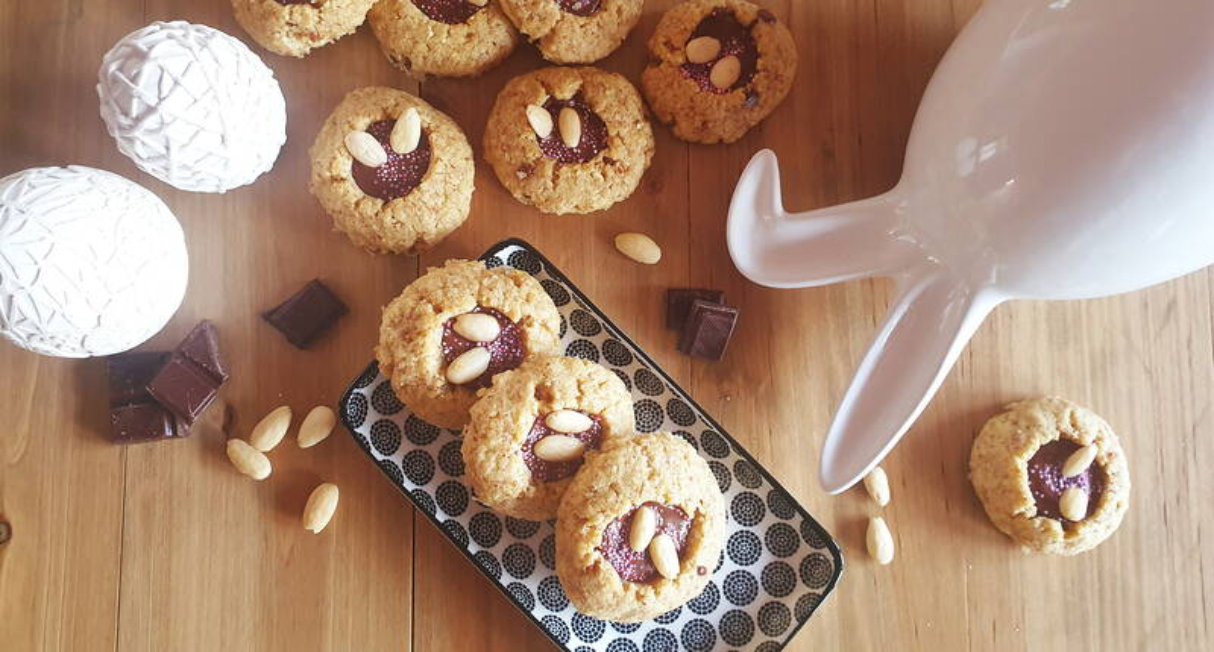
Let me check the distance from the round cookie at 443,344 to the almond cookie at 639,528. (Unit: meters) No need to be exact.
Just about 0.10 m.
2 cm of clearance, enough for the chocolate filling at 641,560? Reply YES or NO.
NO
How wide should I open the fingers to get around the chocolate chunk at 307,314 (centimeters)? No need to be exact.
It measures about 2 cm.
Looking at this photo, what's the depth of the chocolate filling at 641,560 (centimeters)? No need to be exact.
Looks like 48 cm.
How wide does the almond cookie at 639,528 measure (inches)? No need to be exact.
The almond cookie at 639,528: about 2 in.
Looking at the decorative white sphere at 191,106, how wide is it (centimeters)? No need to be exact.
Somewhere near 7 cm.
